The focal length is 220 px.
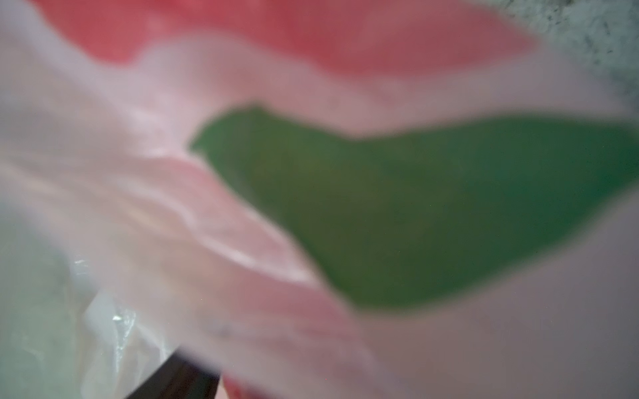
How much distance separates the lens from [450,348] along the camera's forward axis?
13.1cm

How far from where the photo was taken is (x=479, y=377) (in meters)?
0.12

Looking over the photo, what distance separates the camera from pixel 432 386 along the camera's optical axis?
66 mm

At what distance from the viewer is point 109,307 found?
164mm

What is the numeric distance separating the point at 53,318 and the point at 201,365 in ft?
0.66

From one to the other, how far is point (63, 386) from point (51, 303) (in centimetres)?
5.9

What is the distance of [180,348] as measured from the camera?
72mm

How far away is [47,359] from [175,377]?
0.22m

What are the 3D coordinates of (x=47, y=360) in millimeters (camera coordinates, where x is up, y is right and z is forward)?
(-124, -208, 176)

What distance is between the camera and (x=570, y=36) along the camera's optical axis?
11.3 centimetres

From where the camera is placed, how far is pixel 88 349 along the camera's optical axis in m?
0.17

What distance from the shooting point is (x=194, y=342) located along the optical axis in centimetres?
7.6

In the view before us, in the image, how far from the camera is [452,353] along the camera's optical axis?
0.425 ft

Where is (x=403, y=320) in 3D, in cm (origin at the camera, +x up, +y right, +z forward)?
(-4.5, 3.5, 8.5)

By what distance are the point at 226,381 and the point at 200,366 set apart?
0.070 ft

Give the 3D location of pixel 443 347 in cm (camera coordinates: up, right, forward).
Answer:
(-8.5, 7.8, 13.2)
